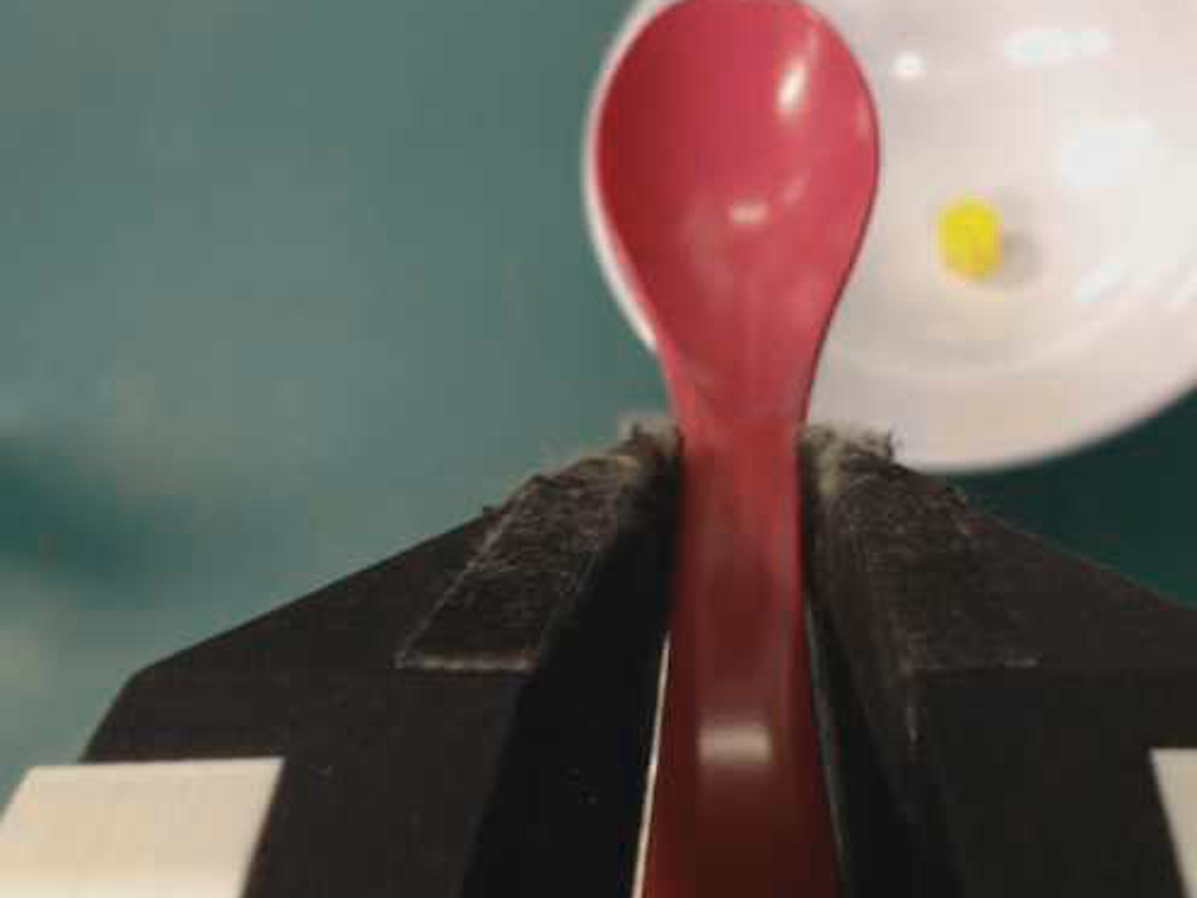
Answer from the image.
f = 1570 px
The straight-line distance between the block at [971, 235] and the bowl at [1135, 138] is 4.7 cm.
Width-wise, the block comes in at 1.5 cm.
